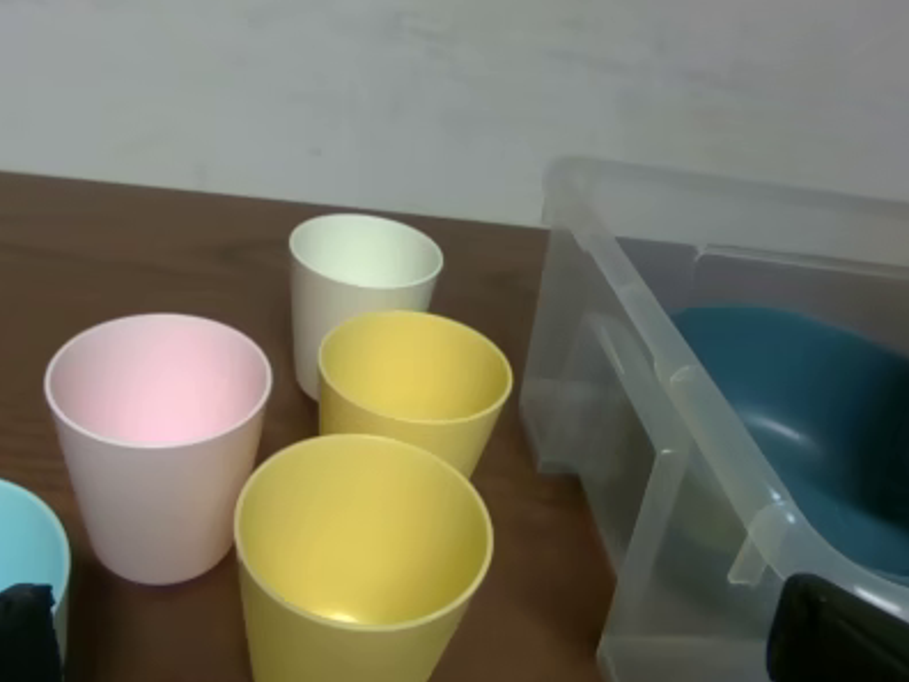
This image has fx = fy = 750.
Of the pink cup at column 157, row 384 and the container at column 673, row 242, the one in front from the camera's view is the pink cup.
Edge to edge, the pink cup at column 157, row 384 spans 68 mm.
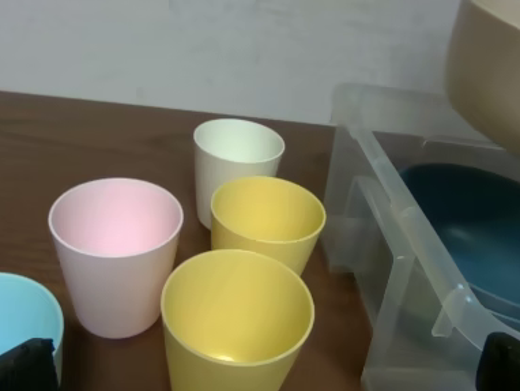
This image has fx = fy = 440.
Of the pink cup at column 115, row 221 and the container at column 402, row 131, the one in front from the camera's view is the pink cup.
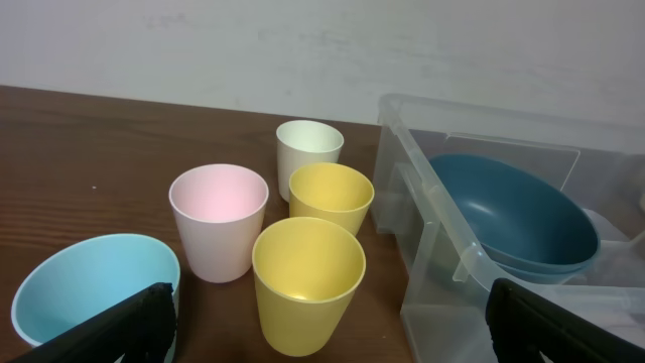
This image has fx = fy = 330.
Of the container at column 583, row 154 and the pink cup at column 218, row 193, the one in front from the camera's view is the pink cup.
